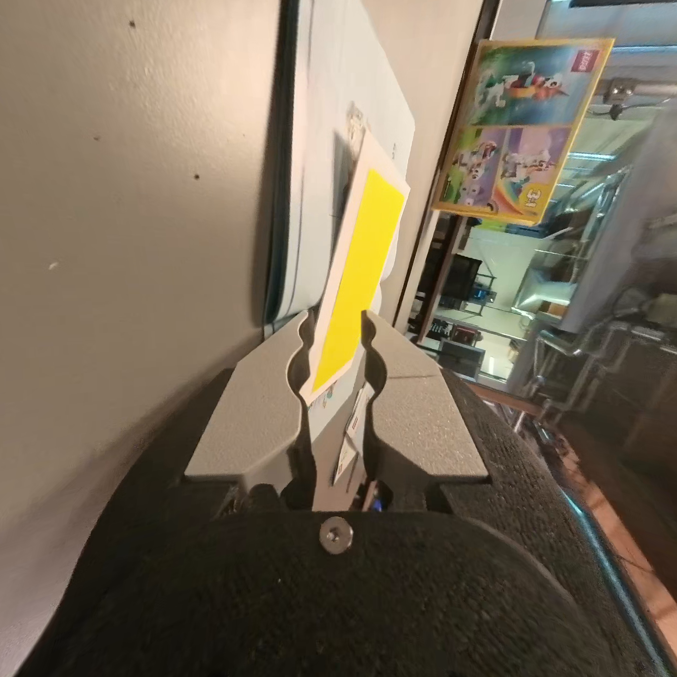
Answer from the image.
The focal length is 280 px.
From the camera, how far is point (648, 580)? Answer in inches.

99 in.

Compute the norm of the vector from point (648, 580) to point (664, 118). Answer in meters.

5.09 m.

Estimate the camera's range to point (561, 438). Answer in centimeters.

423 cm.

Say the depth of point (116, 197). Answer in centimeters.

6 cm.

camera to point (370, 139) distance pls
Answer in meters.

0.14 m.

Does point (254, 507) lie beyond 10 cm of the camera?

No.

